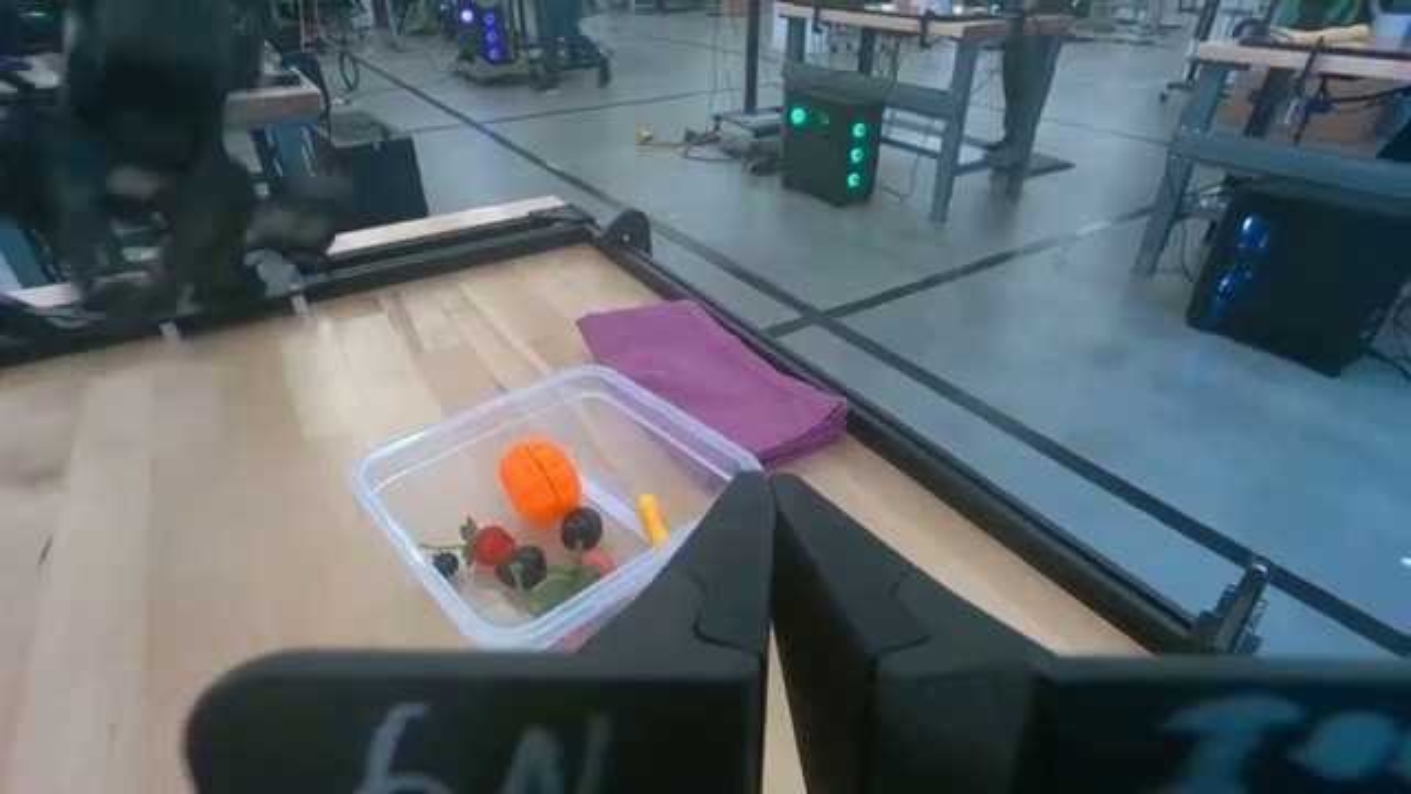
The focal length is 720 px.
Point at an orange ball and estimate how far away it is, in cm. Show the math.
Pixel: (541, 484)
Opposite edges: (516, 444), (562, 514)
Apparent size = √((562 − 516)² + (514 − 444)²) = 84 px
Physical size ≈ 5.1 cm
Distance from the camera = focal length × physical size / apparent size = 720 × 5.1 / 84 = 43.7 cm
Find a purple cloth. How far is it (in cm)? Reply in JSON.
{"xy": [658, 342], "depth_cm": 60.0}
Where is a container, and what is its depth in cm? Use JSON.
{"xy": [644, 451], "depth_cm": 45.2}
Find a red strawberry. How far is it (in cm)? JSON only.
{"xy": [492, 548], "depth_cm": 39.6}
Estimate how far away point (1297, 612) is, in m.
1.479
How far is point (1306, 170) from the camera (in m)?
2.313
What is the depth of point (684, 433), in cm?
40.9
